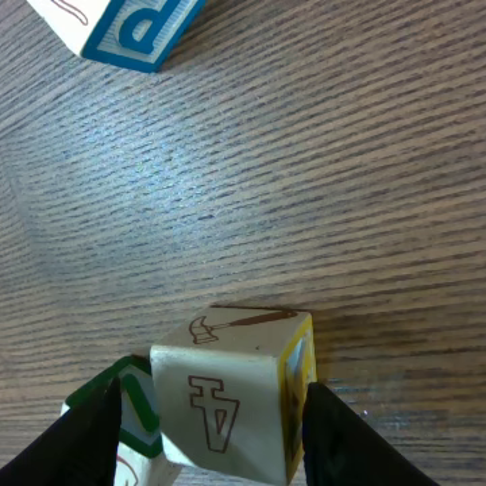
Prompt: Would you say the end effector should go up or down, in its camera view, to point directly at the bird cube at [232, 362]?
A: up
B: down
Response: A

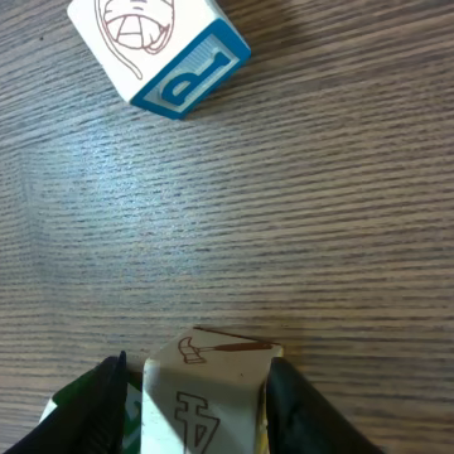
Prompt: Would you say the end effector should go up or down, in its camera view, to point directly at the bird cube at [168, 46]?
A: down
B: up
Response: B

